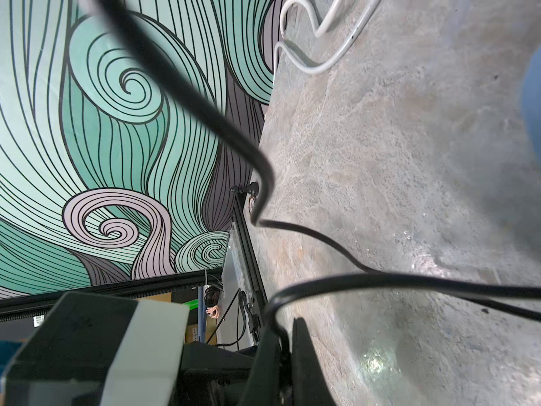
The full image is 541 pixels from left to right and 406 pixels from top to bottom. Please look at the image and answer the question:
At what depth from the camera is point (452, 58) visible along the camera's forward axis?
0.107 meters

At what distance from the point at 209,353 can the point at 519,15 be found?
22.8 cm

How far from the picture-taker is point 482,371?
10.1 cm

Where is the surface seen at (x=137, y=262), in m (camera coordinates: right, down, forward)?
(-0.323, 0.134, 0.574)

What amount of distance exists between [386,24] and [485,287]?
0.504 ft

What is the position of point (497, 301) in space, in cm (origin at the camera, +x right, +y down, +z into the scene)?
(9.9, 4.0, 9.4)

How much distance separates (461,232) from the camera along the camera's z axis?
0.106m

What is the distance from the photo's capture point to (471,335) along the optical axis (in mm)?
105

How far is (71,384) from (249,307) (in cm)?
33.6

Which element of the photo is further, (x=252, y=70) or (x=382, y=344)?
(x=252, y=70)

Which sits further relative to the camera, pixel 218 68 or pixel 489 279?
pixel 218 68

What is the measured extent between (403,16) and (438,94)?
0.184 feet

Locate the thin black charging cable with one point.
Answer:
(409,282)

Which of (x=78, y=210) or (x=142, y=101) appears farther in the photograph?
(x=78, y=210)

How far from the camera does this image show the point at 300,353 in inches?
2.89

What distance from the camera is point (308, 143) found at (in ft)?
0.790

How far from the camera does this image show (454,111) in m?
0.107

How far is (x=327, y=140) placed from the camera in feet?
0.692
